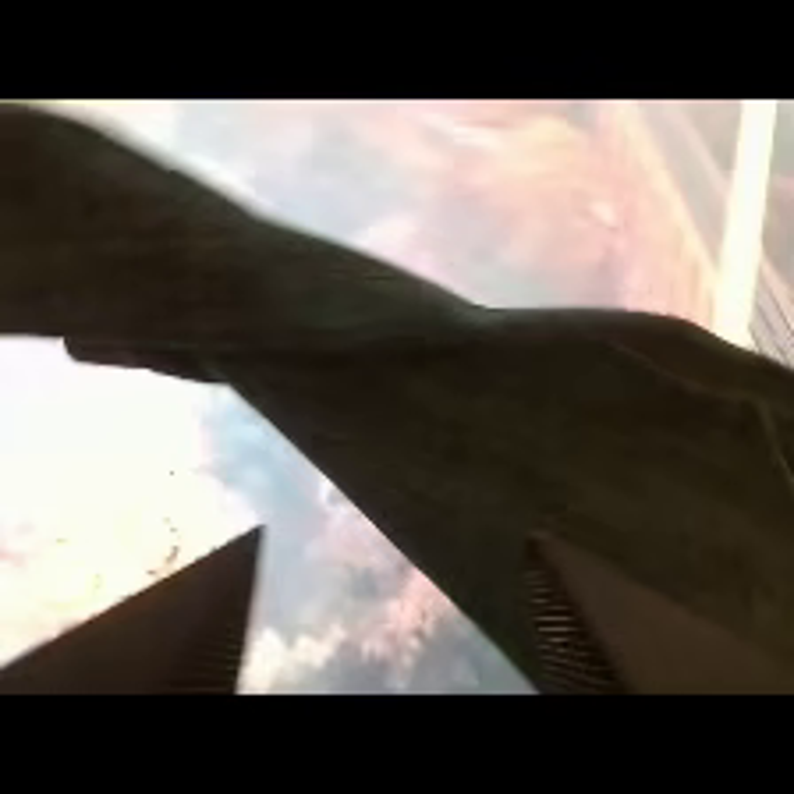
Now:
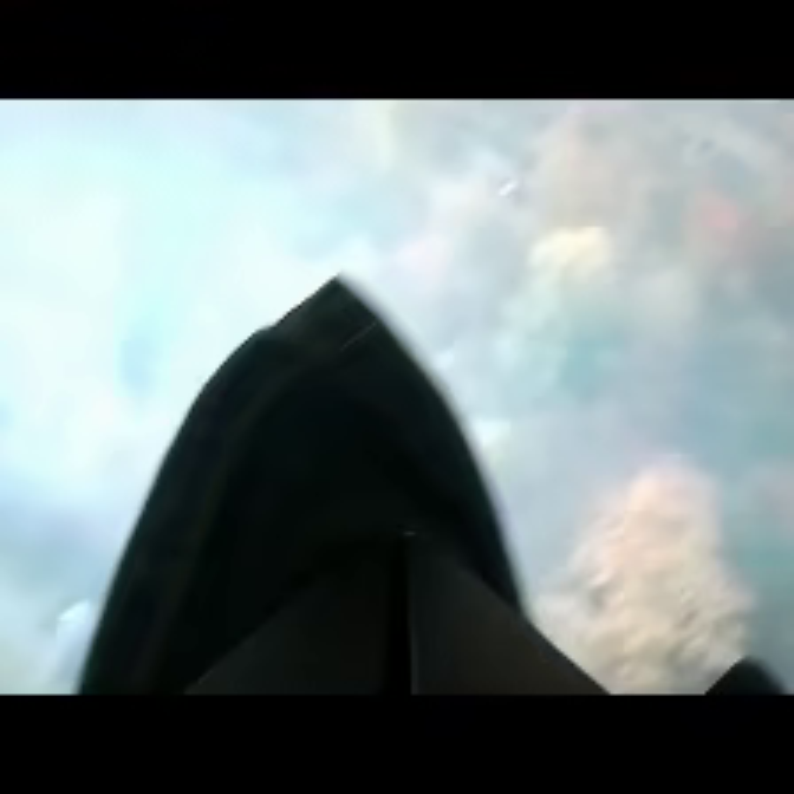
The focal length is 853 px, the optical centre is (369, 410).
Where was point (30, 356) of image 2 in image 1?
out of view
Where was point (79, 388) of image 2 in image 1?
out of view
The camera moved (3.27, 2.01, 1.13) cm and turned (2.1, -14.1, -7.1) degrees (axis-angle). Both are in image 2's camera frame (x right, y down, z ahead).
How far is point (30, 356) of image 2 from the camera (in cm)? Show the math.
In image 1: out of view, so can't triangulate
Depth by eye ≈ 26.0 cm
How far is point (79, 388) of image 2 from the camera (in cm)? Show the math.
In image 1: out of view, so can't triangulate
Depth by eye ≈ 26.2 cm
